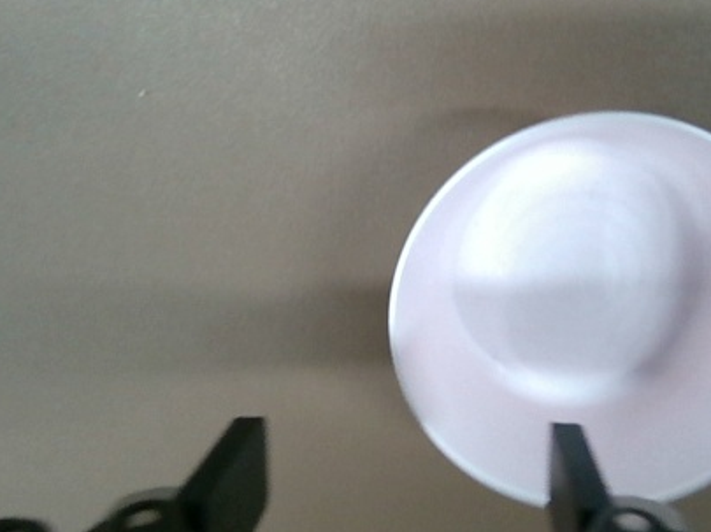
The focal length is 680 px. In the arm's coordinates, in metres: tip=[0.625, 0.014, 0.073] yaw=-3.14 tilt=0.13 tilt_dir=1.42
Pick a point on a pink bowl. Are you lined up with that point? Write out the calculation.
Pink bowl: at (603, 301)
Where the gripper would land: (417, 401)
Gap right in the image ≈ 0.060 m
Gap up in the image ≈ 0.020 m
Image right, in the arm's axes = (cos(yaw), sin(yaw)) = (cos(-3.14), sin(-3.14)) = (-1.000, -0.002)
Image up, in the arm's axes = (-sin(yaw), cos(yaw)) = (0.002, -1.000)
Move = gap right × image right + gap up × image up = 0.060 × (-1.000, -0.002) + 0.020 × (0.002, -1.000) = (-0.060, -0.020) m
New position = tip + move = (0.625, 0.014) + (-0.060, -0.020) = (0.565, -0.006) m
Distance to move = √((-0.060)² + (-0.020)²) = 0.063 m
Lined up (within 0.02 m)? 0.063 ≥ 0.02, so no
